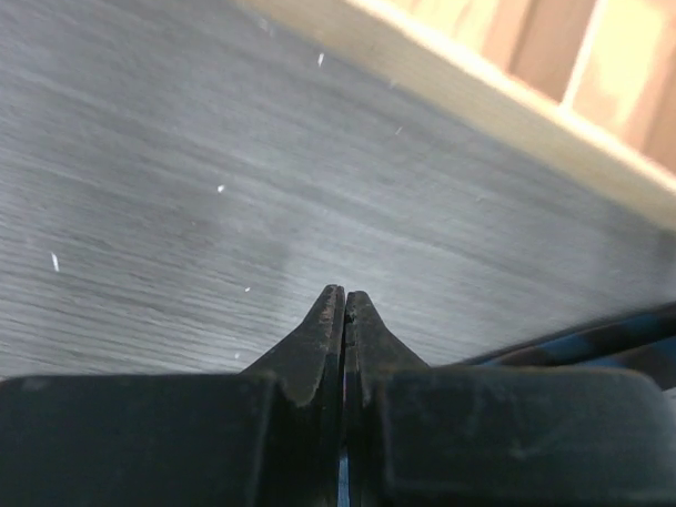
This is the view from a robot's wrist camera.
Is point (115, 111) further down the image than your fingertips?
No.
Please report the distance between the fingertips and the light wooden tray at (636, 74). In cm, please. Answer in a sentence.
Measured from the fingertips, the light wooden tray at (636, 74) is 24.5 cm away.
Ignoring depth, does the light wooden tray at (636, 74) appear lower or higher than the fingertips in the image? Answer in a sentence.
In the image, the light wooden tray at (636, 74) appears higher than the fingertips.
